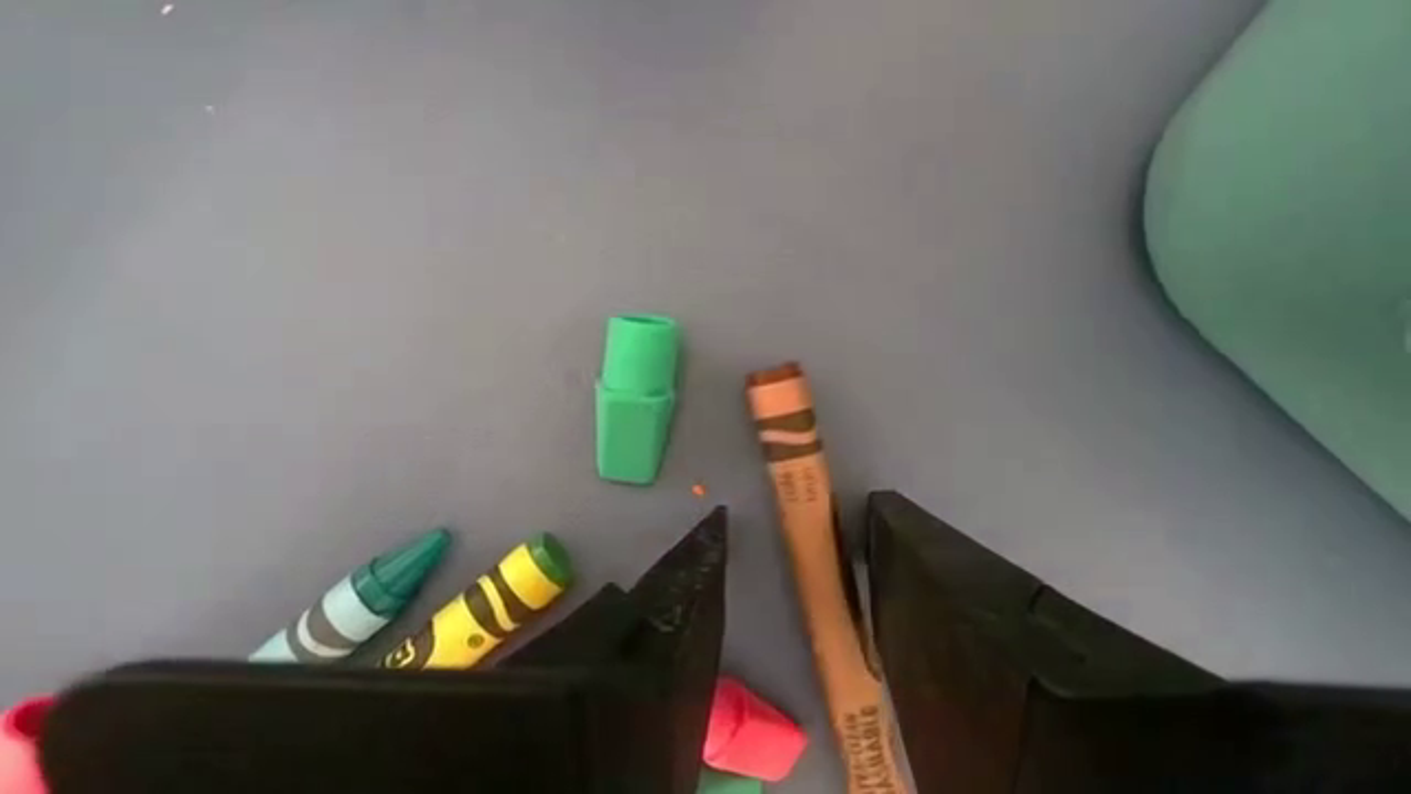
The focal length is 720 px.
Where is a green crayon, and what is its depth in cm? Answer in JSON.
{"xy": [353, 596], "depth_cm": 9.3}
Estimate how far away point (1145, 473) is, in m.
0.103
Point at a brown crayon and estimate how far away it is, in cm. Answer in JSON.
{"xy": [808, 519], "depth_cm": 9.9}
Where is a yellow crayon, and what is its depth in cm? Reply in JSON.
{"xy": [481, 607], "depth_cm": 9.3}
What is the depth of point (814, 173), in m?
0.101
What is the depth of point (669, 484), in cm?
10.1
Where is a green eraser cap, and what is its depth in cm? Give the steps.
Pixel: (636, 398)
Edge pixels: (631, 484), (641, 316)
Size in the image = sqrt((641 - 631)^2 + (484 - 316)^2) = 168 px
Real size: about 2.3 cm
Depth = focal length * real size / size in the image = 720 * 2.3 / 168 = 9.9 cm
